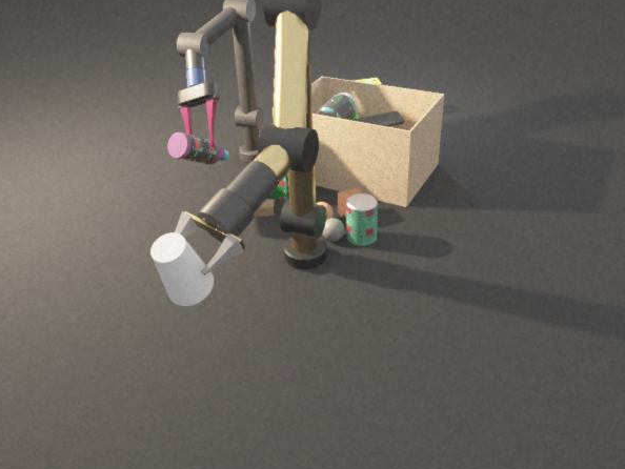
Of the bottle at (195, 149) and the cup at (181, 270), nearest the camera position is the cup.
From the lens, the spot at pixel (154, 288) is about 1.39 m away.
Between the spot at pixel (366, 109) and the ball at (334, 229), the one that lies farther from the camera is the spot at pixel (366, 109).
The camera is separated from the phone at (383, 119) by 1.69 m.
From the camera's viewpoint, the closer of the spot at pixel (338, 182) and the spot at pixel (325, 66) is the spot at pixel (338, 182).
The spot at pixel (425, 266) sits 1.42 m from the camera.
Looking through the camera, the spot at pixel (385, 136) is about 1.54 m away.
